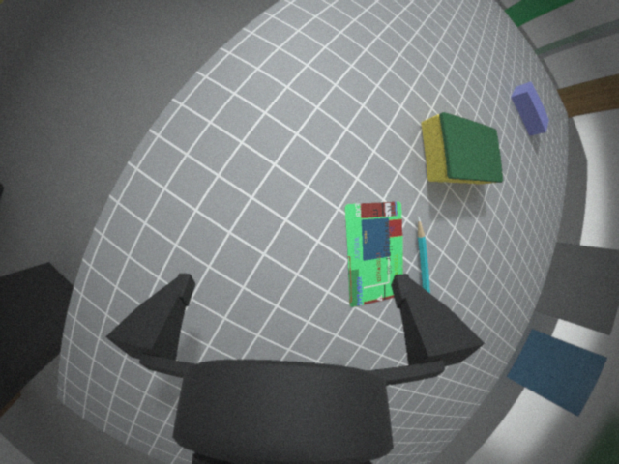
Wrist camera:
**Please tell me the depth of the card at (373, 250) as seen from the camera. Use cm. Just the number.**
19.8

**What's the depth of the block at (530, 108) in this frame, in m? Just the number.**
0.232

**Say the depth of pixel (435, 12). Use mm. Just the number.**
206

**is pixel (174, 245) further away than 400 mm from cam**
no

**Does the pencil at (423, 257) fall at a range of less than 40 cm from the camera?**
yes

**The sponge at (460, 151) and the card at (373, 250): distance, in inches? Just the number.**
4.7

